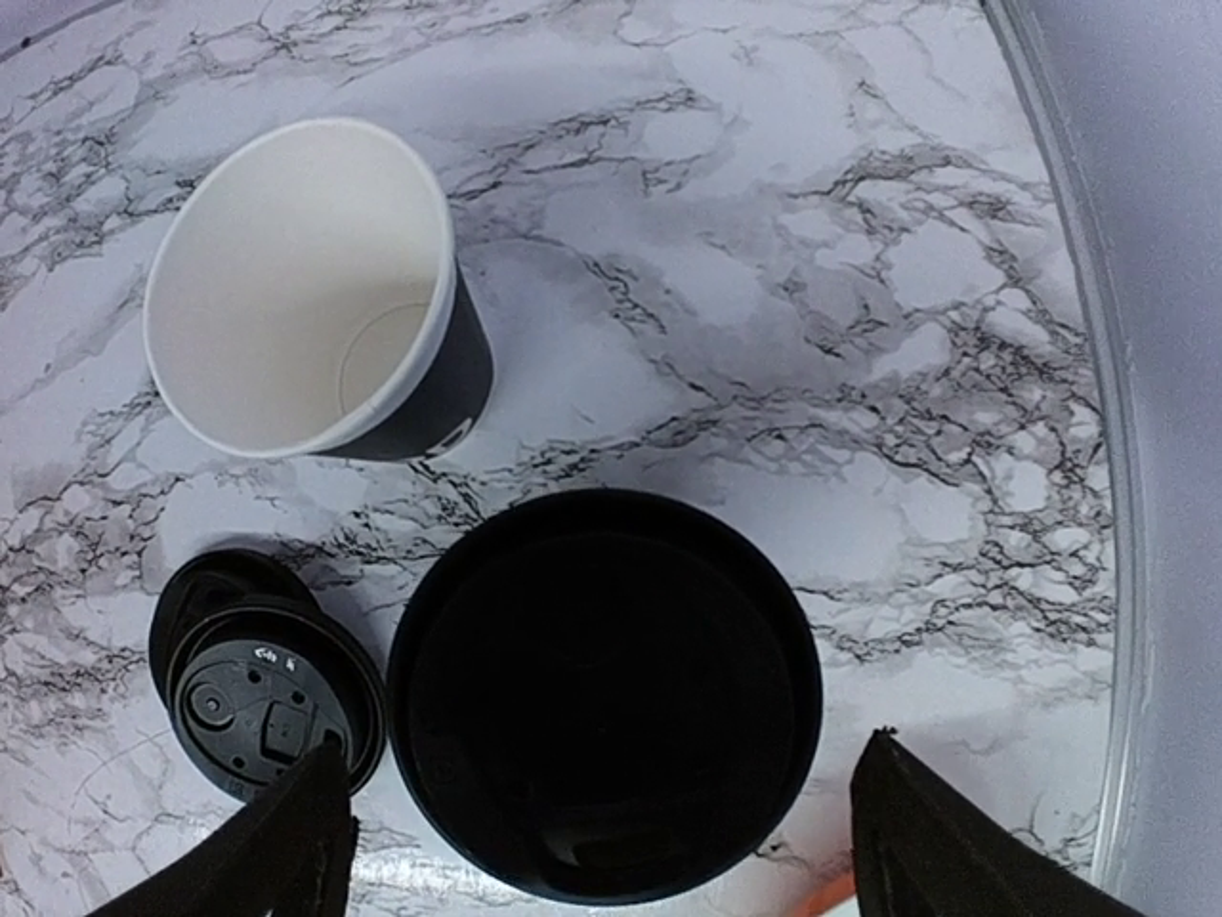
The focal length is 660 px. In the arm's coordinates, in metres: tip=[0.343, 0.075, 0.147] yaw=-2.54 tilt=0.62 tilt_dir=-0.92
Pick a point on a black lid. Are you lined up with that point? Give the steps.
Black lid: pixel (604, 667)
Where the gripper would land, going straight down: (605, 755)
Error right in the picture: about 0.001 m
Error up in the picture: about 0.017 m
Picture right, in the arm's axes = (cos(yaw), sin(yaw)) = (cos(-2.54), sin(-2.54)) = (-0.824, -0.566)
Picture up, in the arm's axes = (-sin(yaw), cos(yaw)) = (0.566, -0.824)
Move = error right * picture right + error up * picture up = 0.001 * (-0.824, -0.566) + 0.017 * (0.566, -0.824) = (0.009, -0.015) m
Goal = tip + move = (0.343, 0.075) + (0.009, -0.015) = (0.352, 0.060) m
Length of the move = sqrt(0.009^2 + (-0.015)^2) = 0.017 m
Lined up (within 0.02 m)? 0.017 < 0.02, so yes
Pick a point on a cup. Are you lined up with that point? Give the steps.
Cup: pixel (312, 323)
Where the gripper would land, going straight down: (605, 755)
Error right in the picture: about -0.103 m
Error up in the picture: about 0.117 m
Picture right, in the arm's axes = (cos(yaw), sin(yaw)) = (cos(-2.54), sin(-2.54)) = (-0.824, -0.566)
Picture up, in the arm's axes = (-sin(yaw), cos(yaw)) = (0.566, -0.824)
Move = error right * picture right + error up * picture up = -0.103 * (-0.824, -0.566) + 0.117 * (0.566, -0.824) = (0.151, -0.038) m
Goal = tip + move = (0.343, 0.075) + (0.151, -0.038) = (0.494, 0.037) m
Length of the move = sqrt(0.151^2 + (-0.038)^2) = 0.156 m
Lined up (within 0.02 m)? 0.156 >= 0.02, so no
